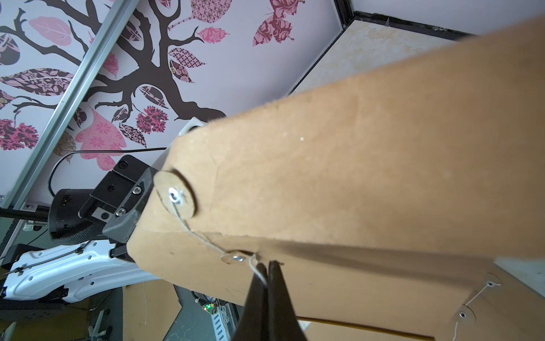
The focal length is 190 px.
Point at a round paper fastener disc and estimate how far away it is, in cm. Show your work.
Location: (167, 181)
Opposite edges: (164, 171), (186, 218)
Span in pixels = √((186 - 164)² + (218 - 171)²) = 52 px
True span ≈ 2.4 cm
Depth = focal length × true span / span in pixels = 190 × 2.4 / 52 = 8.8 cm
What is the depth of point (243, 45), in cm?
55.7
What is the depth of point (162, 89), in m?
0.529
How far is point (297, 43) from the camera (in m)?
0.627
